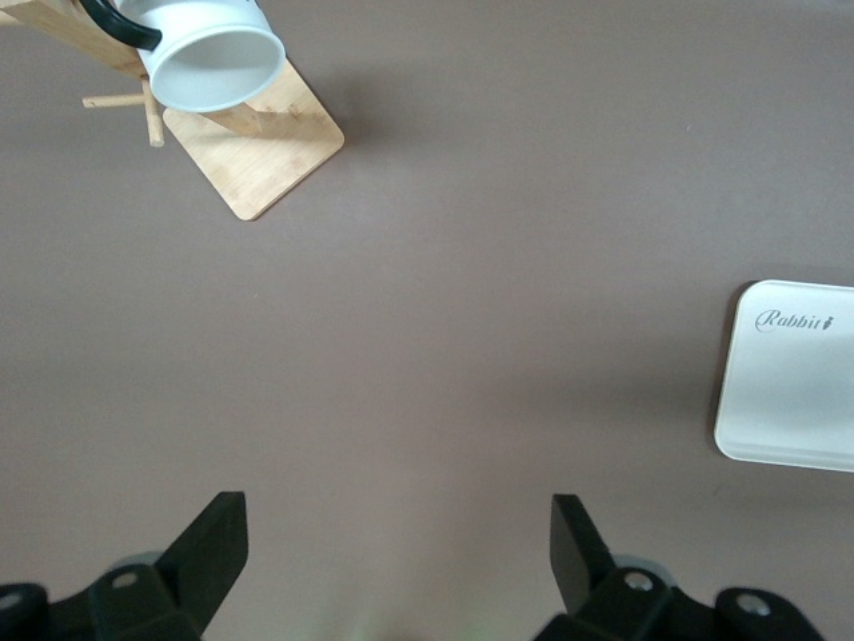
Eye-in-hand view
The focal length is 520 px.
I need the approach-axis distance from the fingertips to the black handle. [centimetres] Round it.
16
In 3D, how far are the fingertips from the cup? [centimetres] Round it.
32
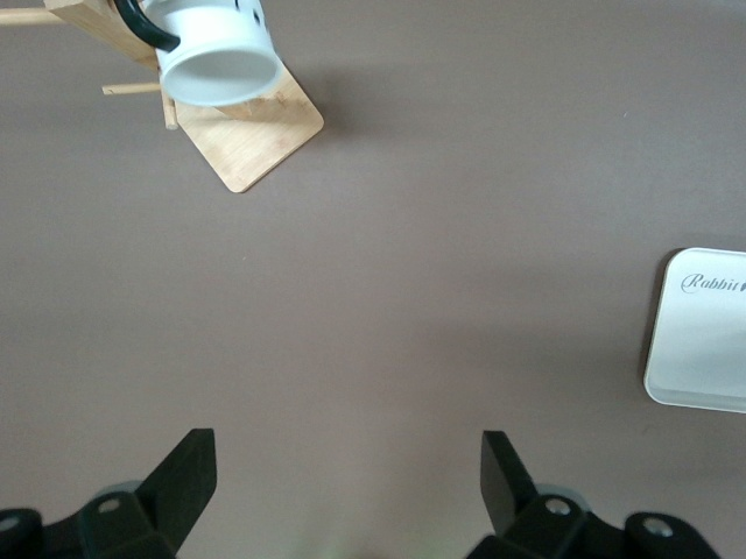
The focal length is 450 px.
I need the approach-axis distance from the fingertips to the black handle. [centimetres] Round it.
14
In 3D, how far are the fingertips from the cup? [centimetres] Round it.
29
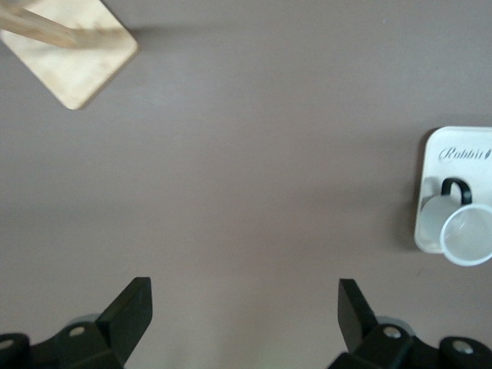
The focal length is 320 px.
I need the approach-axis distance from the fingertips to the black handle. [centimetres] Round it.
31
